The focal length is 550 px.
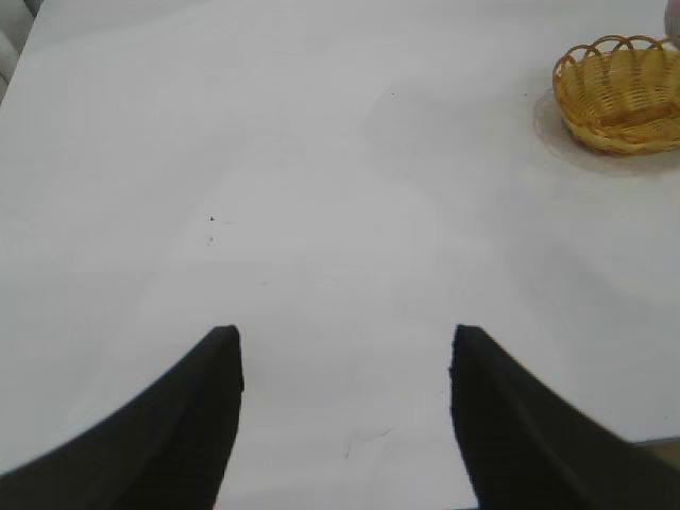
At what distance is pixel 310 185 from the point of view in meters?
0.449

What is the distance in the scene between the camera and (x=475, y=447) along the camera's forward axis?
10.7 cm

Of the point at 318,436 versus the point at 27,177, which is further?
the point at 27,177

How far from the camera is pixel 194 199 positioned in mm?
442

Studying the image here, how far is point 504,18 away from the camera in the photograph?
0.578 meters

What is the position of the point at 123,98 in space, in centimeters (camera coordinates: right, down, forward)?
(-20.6, -13.2, 51.2)

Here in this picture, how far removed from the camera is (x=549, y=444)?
77mm

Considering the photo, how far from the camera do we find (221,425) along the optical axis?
0.105 metres

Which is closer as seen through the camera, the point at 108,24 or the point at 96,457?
the point at 96,457

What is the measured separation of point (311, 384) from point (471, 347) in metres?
0.259

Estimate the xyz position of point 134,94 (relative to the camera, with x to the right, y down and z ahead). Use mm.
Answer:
(-198, -137, 515)

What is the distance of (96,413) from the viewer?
343mm

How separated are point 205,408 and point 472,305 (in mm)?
310

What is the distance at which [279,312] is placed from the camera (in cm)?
38.2

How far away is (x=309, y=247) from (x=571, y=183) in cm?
21.8

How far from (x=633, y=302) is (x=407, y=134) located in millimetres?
222

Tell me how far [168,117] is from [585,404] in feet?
1.330

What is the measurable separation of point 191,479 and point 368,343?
0.285 meters

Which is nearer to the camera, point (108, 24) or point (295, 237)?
point (295, 237)

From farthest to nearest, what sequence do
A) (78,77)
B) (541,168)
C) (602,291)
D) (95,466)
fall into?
(78,77) → (541,168) → (602,291) → (95,466)

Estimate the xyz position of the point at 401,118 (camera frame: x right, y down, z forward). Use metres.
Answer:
(0.049, -0.110, 0.492)

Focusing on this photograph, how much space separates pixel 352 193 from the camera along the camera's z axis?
0.443 metres

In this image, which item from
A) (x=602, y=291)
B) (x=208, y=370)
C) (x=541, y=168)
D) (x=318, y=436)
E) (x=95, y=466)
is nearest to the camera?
(x=95, y=466)
